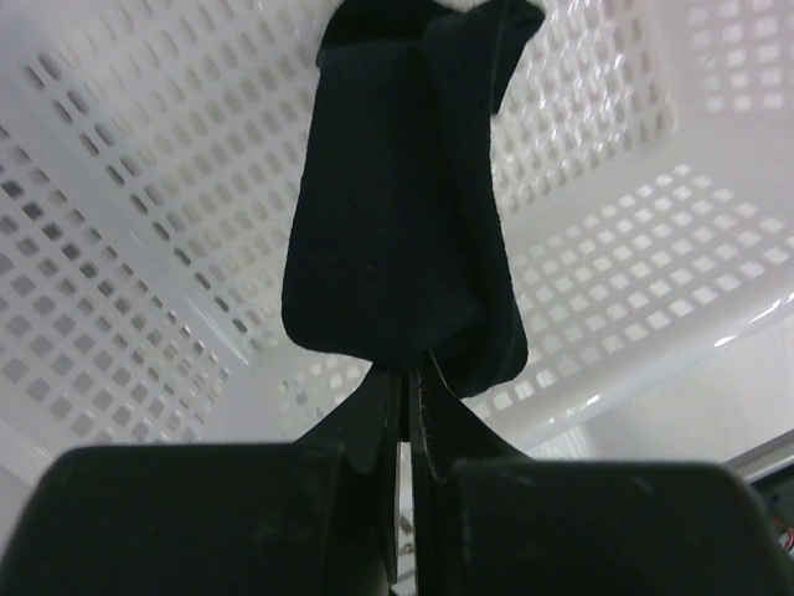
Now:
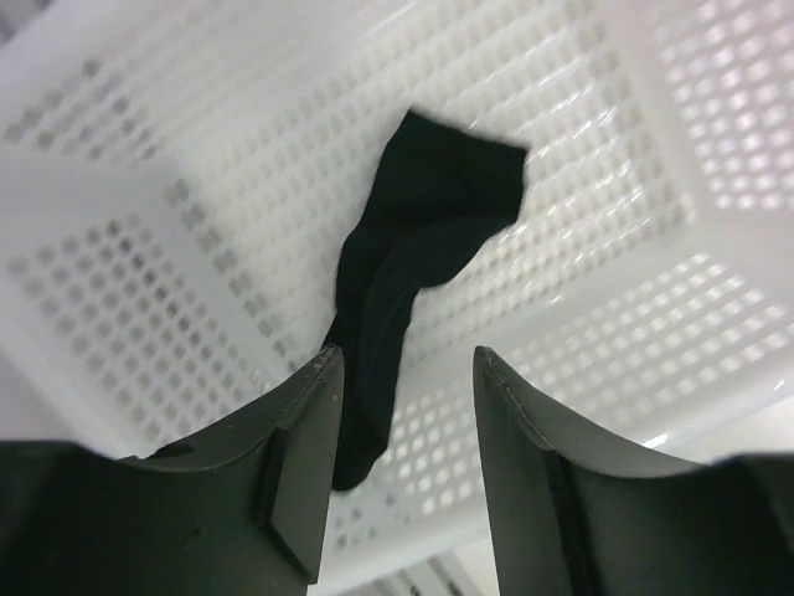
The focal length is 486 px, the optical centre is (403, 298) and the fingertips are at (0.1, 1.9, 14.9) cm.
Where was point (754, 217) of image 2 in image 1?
[748, 122]
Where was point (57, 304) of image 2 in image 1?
out of view
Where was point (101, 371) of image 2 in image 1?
out of view
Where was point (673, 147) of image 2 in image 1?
[665, 37]
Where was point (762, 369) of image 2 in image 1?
[763, 286]
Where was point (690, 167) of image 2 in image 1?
[681, 62]
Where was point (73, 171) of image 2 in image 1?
out of view
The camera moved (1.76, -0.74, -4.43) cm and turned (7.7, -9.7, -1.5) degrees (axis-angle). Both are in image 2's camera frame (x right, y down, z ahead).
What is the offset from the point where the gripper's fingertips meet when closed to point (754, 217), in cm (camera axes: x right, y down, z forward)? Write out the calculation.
In image 1: (748, 122)
Lens distortion: small
Without the rotation = (748, 122) rotated by (-7.7, 9.7, 1.5) degrees = (876, 184)
Shift in x = 876 - 754 = 122 px
Pixels from centre = 876 - 403 = 473 px
Depth = (focal length * move right - pixels from centre * move ahead) / shift = (486 * 1.76 - 473 * (-4.43)) / 122 = (855.36 - (-2095.39)) / 122 = 2950.75 / 122 = 24.2 cm
Right of the camera: about 17.7 cm
Down from the camera: about -4.1 cm
From the fingertips = (right, down, depth) - fingertips = (17.7, -4.1, 24.2) - (0.1, 1.9, 14.9) = (17.6, -6.0, 9.3) cm
Is that point where the fingertips would close? no
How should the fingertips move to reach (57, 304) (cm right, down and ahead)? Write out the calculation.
In image 1: out of view, so can't triangulate
Depth by eye: about 22.1 cm
Right of the camera: about -15.9 cm
Down from the camera: about 0.3 cm
From the fingertips = (right, down, depth) - fingertips = (-15.9, 0.3, 22.1) - (0.1, 1.9, 14.9) = (-16.0, -1.6, 7.2) cm
Is that point where the fingertips would close? no
